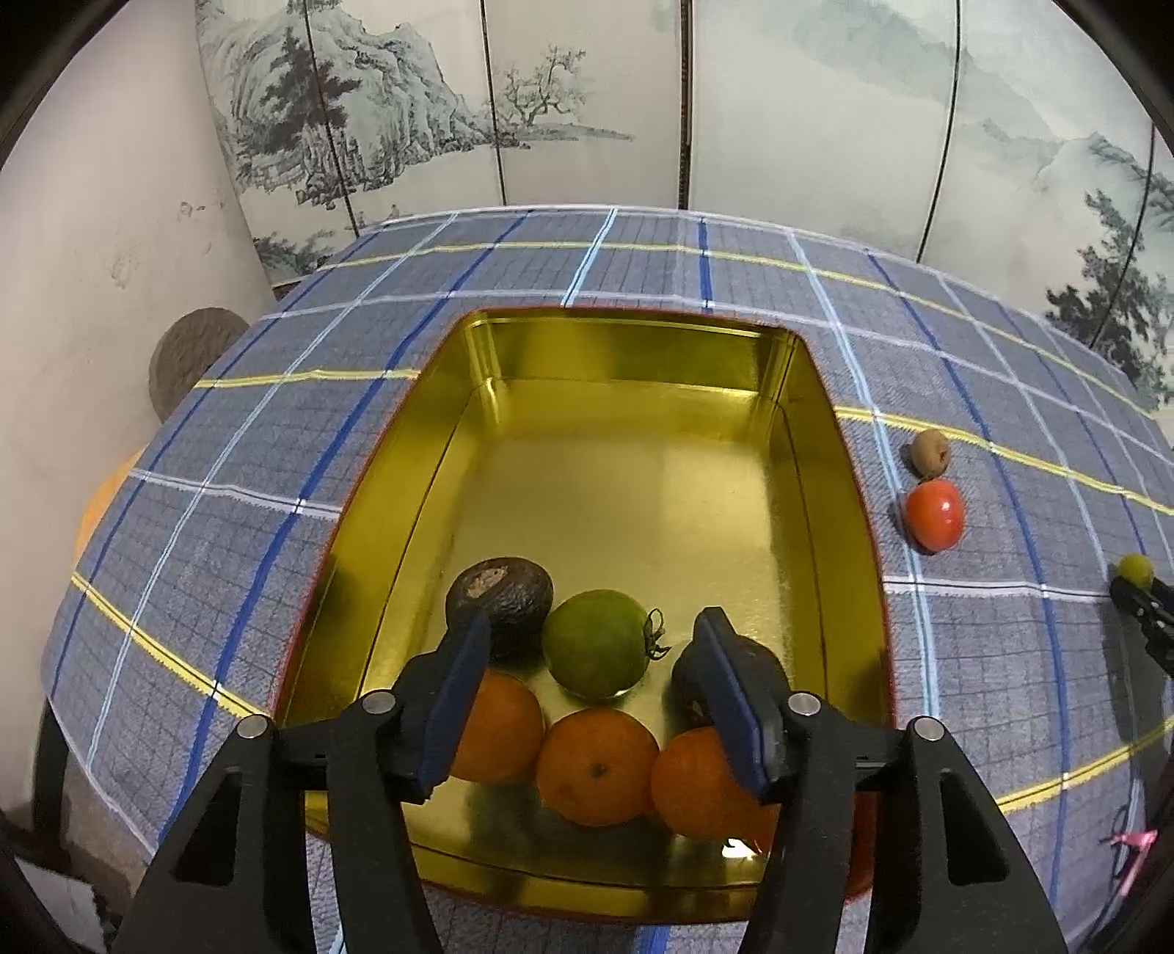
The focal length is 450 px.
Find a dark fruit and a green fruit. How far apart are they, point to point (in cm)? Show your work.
Dark fruit: pixel (511, 591), depth ~ 14.5 cm
Green fruit: pixel (596, 641), depth ~ 12.7 cm
Gap across the image ~ 3.0 cm
Depth gap = 14.5 - 12.7 = 1.8 cm
Straight-line distance = sqrt(gap across the image**2 + depth gap**2) = sqrt(3.0**2 + 1.8**2) = 3.5 cm
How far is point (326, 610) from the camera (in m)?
0.128
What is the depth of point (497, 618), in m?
0.141
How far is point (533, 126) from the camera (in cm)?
73.7
